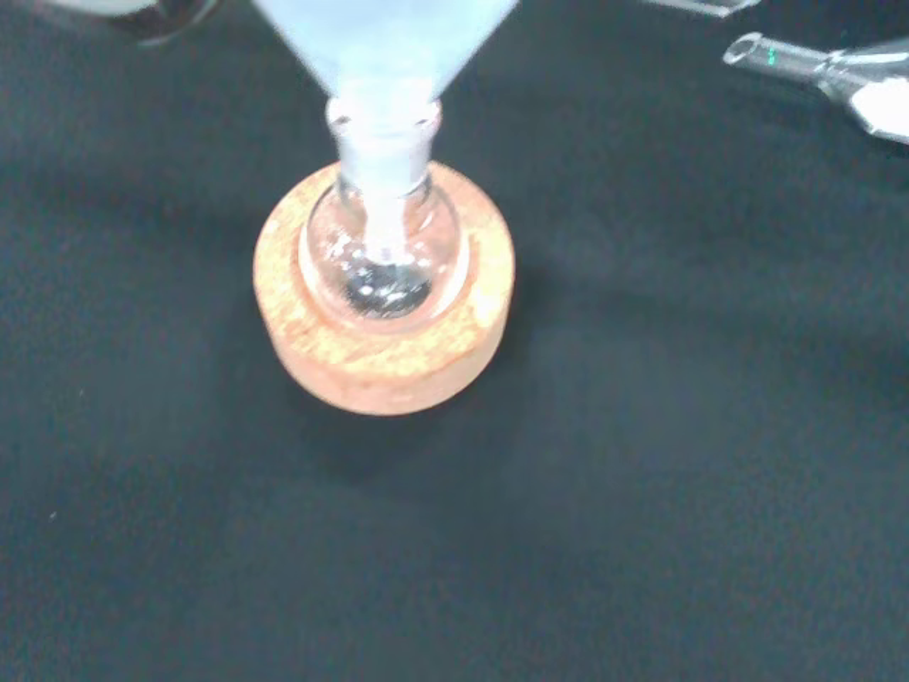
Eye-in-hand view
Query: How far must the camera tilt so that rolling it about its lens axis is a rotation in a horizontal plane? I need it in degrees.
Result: 25
